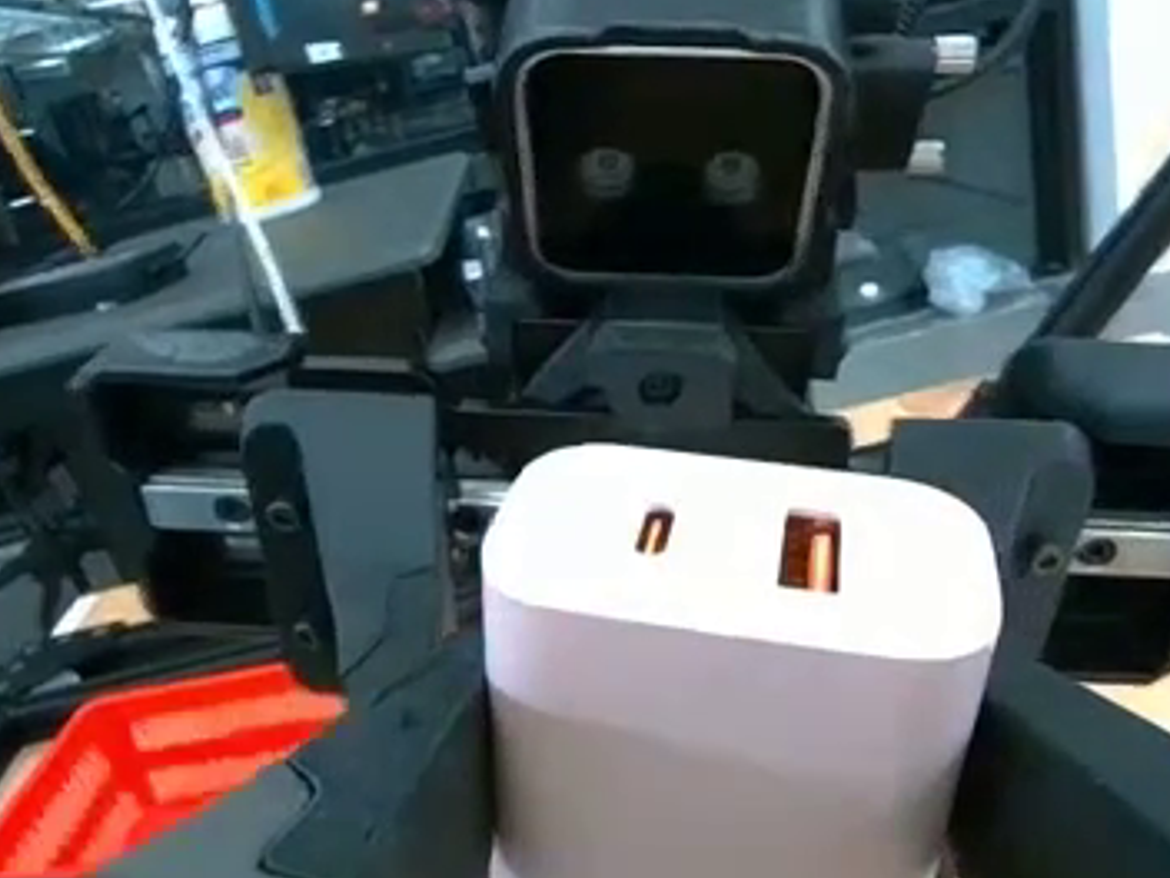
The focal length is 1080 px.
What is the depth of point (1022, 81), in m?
3.27
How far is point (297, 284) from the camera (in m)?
0.81
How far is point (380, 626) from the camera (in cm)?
14.6
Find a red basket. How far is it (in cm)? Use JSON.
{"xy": [157, 749], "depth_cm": 46.5}
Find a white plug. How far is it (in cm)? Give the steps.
Location: (749, 606)
Edge pixels: (490, 680), (958, 765)
Size in pixels = √((958 - 490)² + (765 - 680)²) = 476 px
Real size ≈ 3.9 cm
Distance from the camera = focal length · real size / size in pixels = 1080 · 3.9 / 476 = 8.8 cm
